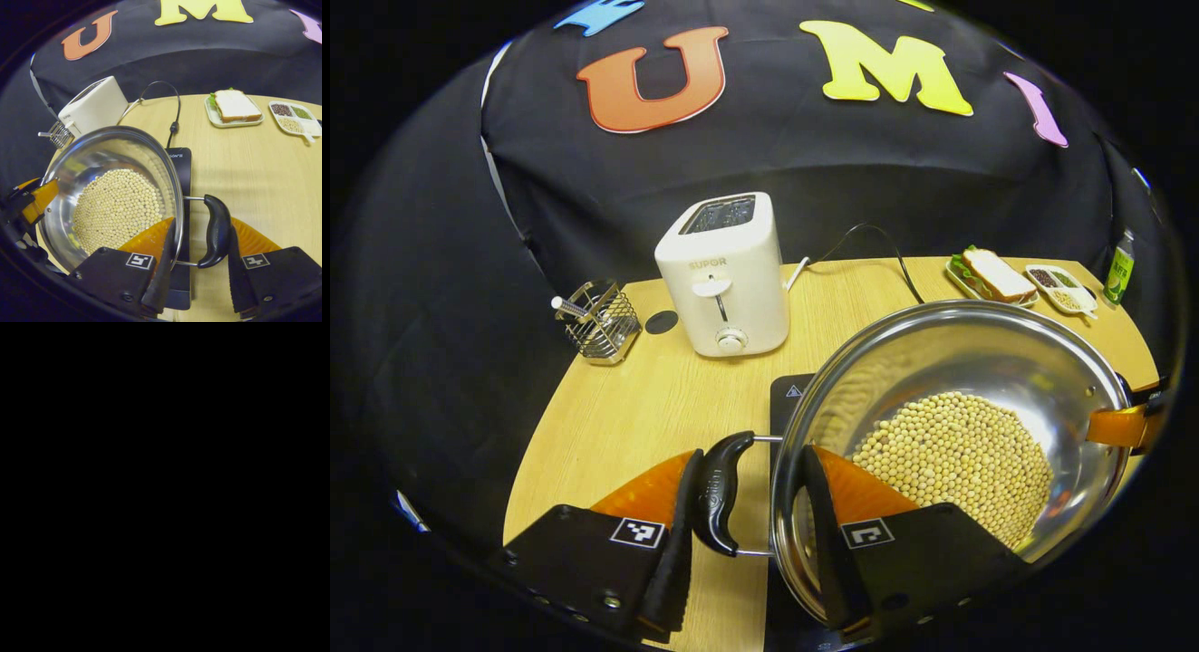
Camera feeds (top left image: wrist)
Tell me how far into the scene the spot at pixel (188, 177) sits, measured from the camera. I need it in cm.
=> 21.7 centimeters.
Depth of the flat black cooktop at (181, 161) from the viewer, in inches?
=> 9.2 inches.
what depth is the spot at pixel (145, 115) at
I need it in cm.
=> 43.6 centimeters.
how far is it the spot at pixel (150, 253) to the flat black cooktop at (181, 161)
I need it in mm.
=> 175 millimeters.
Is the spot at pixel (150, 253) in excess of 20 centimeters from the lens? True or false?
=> False.
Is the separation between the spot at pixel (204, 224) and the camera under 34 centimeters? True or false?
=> True.
